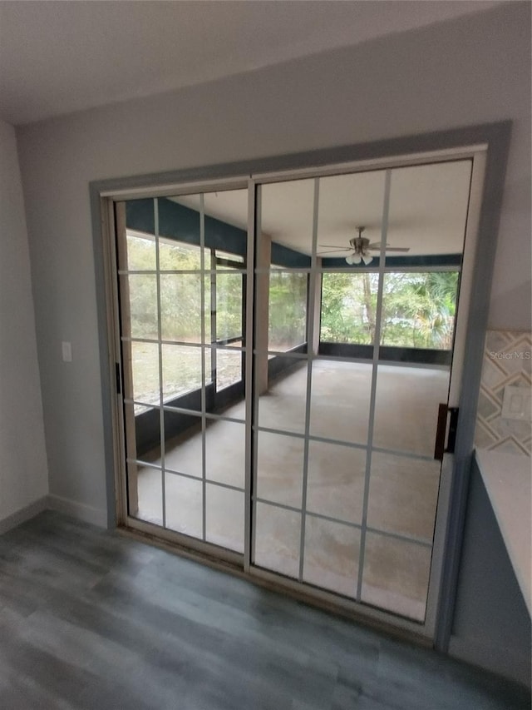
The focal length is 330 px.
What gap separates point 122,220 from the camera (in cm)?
189

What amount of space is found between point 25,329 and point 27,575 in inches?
54.5

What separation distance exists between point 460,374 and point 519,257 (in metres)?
0.46

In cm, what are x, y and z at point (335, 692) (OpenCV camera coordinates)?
(26, 129, 127)

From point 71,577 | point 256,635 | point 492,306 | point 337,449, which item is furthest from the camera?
point 337,449

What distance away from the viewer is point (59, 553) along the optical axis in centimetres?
191

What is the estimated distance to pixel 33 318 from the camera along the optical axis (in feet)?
6.90

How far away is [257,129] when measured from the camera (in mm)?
1424

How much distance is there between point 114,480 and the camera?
2.08 m

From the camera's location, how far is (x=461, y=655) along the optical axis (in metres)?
1.41

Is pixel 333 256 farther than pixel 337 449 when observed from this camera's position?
No

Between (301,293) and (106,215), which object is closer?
(301,293)

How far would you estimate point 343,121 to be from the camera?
1.30m

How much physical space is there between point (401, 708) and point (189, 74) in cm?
267

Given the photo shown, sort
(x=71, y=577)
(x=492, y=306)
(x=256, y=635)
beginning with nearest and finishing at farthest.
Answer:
(x=492, y=306)
(x=256, y=635)
(x=71, y=577)

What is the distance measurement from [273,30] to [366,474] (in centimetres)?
183

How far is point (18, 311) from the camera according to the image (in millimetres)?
2025

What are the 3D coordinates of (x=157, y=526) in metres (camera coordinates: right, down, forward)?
(-0.68, 1.07, 2.08)

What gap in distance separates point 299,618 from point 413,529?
894 millimetres

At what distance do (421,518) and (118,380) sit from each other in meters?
2.11

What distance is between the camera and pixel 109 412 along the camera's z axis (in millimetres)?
1983

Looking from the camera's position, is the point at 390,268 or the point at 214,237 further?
the point at 214,237

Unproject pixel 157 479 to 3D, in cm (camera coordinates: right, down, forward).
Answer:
(-71, 80, 216)
